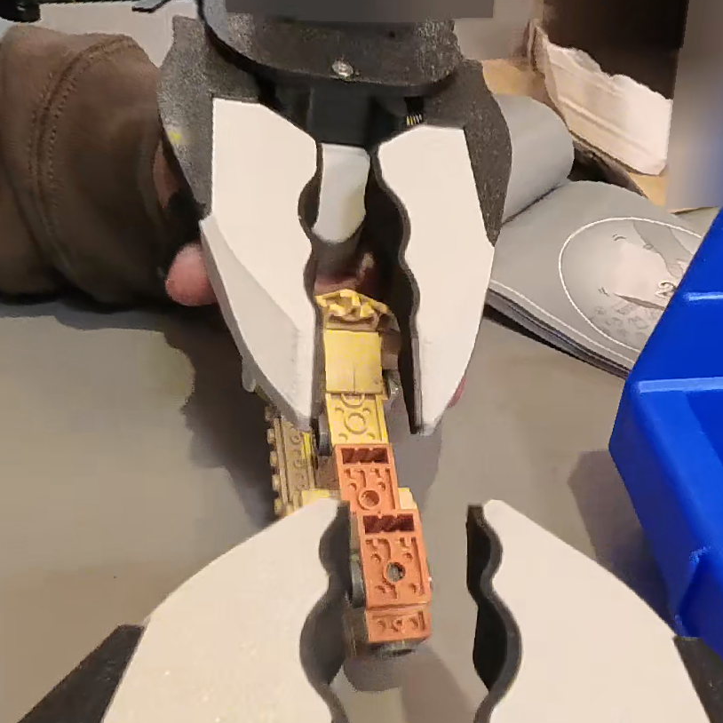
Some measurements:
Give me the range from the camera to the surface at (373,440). 18.2 centimeters.
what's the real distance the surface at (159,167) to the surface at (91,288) 6.8 centimeters.
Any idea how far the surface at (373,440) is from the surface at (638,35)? 44.4 centimeters.
